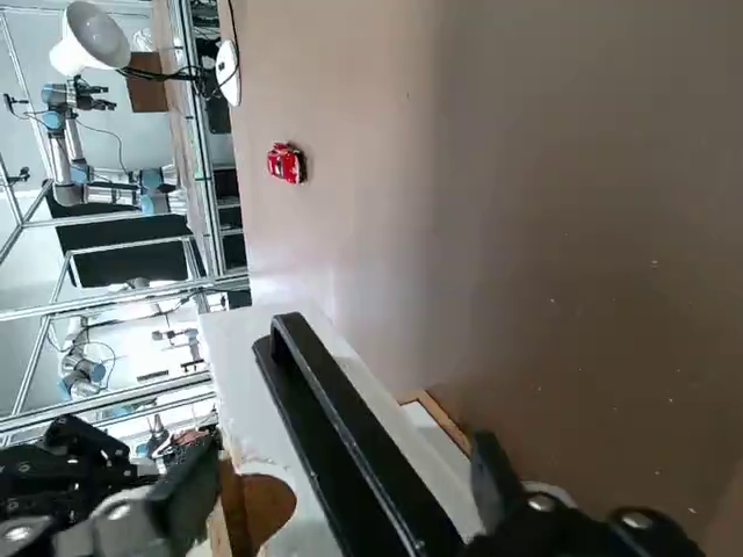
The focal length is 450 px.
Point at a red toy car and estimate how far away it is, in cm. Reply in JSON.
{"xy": [287, 165], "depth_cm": 66.5}
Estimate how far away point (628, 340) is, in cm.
22.1
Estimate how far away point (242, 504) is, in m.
0.177
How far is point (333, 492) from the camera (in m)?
0.161
